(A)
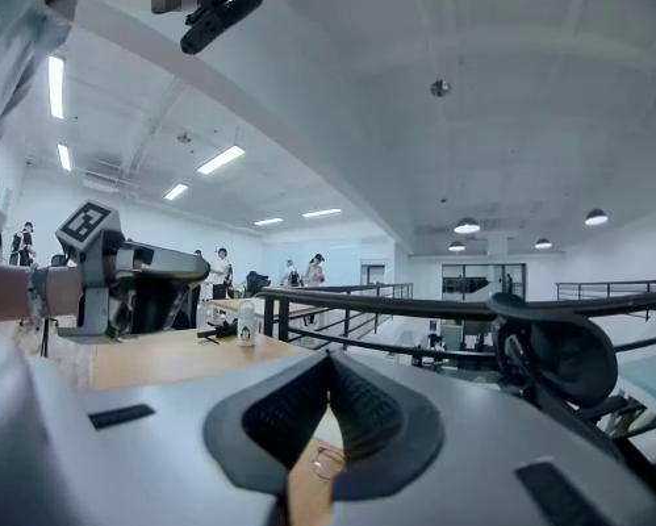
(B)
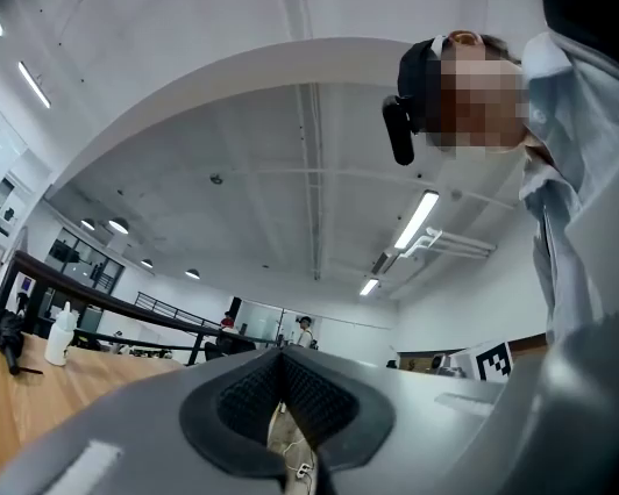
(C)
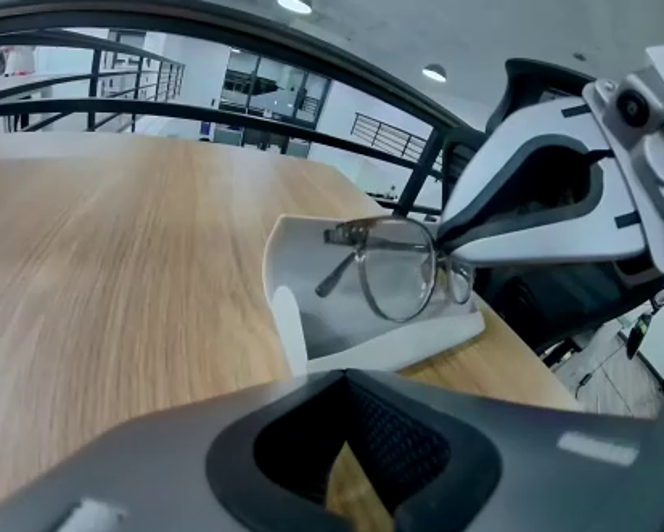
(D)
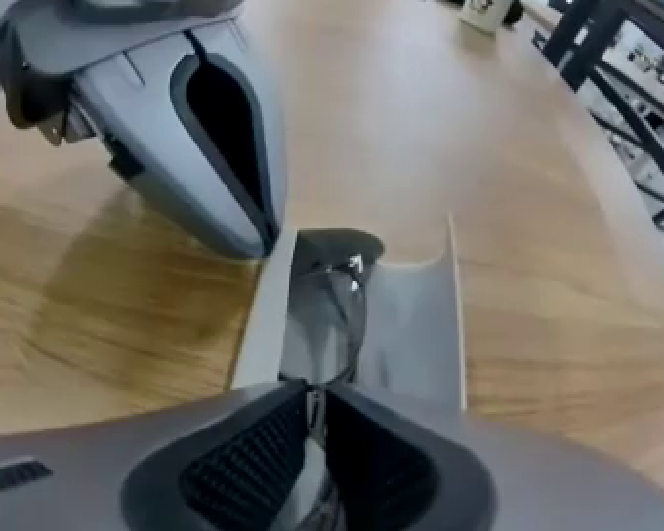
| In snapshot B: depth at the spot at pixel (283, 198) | 11 ft. |
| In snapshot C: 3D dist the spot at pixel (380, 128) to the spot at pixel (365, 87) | 22 ft. |
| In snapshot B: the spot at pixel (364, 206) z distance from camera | 10 ft. |
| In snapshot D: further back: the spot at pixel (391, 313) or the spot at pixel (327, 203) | The spot at pixel (327, 203). |
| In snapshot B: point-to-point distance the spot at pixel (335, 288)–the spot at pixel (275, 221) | 10 ft. |
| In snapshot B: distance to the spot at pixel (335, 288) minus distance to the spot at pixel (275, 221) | 6 ft. |
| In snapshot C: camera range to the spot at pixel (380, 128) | 20 ft. |
